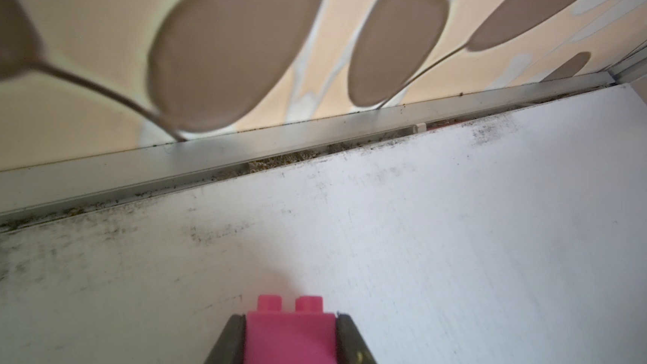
What's the z-distance of the small pink plastic brick at [290, 349] from the camera in centimetres? Number only. -> 8.3
